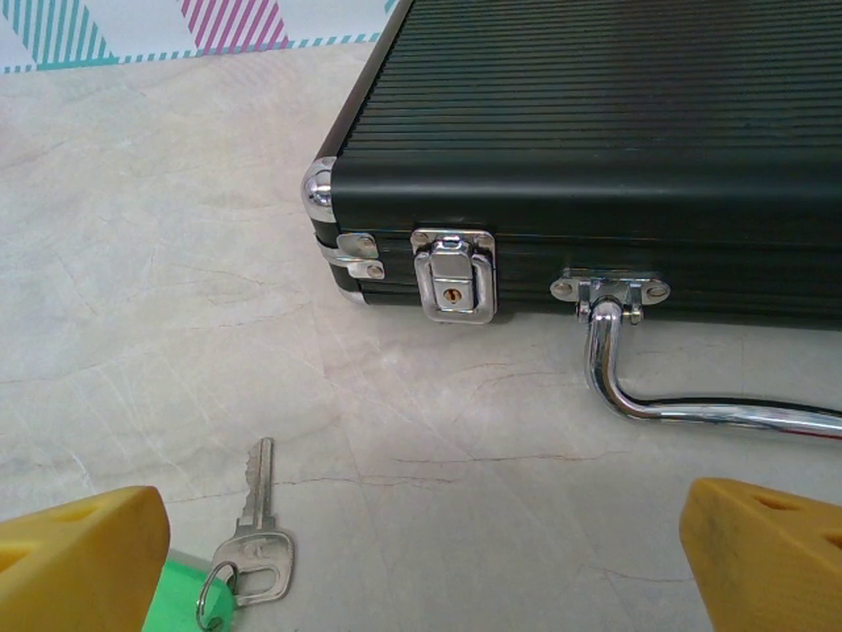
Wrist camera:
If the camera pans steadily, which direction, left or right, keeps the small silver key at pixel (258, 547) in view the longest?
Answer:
left
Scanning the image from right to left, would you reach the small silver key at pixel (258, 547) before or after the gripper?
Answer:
after
